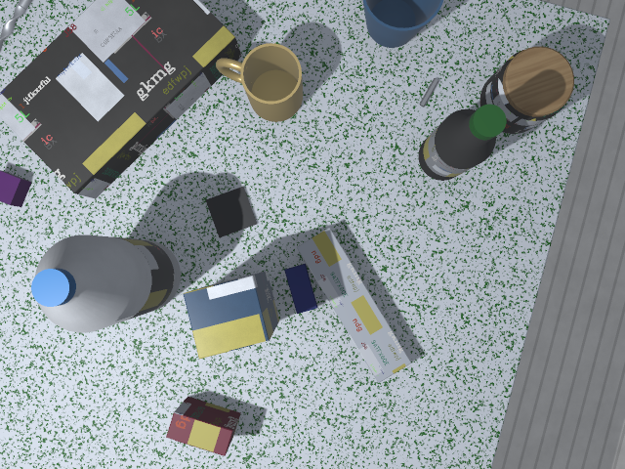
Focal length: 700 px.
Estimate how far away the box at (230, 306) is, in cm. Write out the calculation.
Physical size ~ 6.3 cm
Edges: (224, 282), (241, 347)
Size in the image = sqrt((241 - 224)**2 + (347 - 282)**2) = 67 px
Distance = focal length * physical size / size in the image = 700 * 6.3 / 67 = 65.8 cm
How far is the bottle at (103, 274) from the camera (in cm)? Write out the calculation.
Physical size ~ 8.2 cm
Edges: (90, 235), (120, 321)
Size in the image = sqrt((120 - 90)**2 + (321 - 235)**2) = 91 px
Distance = focal length * physical size / size in the image = 700 * 8.2 / 91 = 63.1 cm
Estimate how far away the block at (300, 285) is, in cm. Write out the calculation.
Physical size ~ 5.4 cm
Edges: (295, 267), (307, 310)
Size in the image = sqrt((307 - 295)**2 + (310 - 267)**2) = 45 px
Distance = focal length * physical size / size in the image = 700 * 5.4 / 45 = 84.0 cm
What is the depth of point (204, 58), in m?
0.79
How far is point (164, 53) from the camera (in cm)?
79.1
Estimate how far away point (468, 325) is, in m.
0.86
